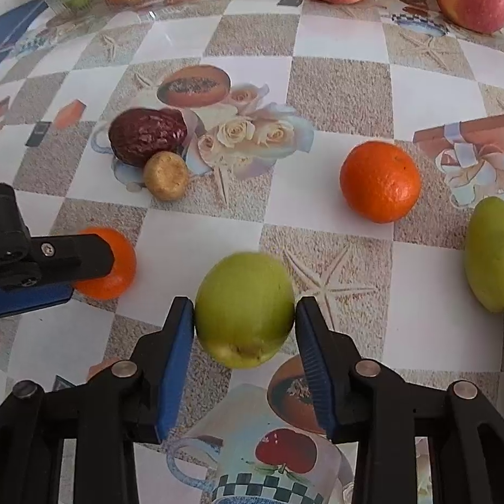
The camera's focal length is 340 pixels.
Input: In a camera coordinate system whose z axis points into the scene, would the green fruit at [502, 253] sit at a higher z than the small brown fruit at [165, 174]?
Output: No.
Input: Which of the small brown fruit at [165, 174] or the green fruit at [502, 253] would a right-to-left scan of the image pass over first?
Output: The green fruit.
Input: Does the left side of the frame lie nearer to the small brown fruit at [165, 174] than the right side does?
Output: Yes.
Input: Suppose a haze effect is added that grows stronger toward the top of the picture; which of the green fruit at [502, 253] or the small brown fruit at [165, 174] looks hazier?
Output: The small brown fruit.
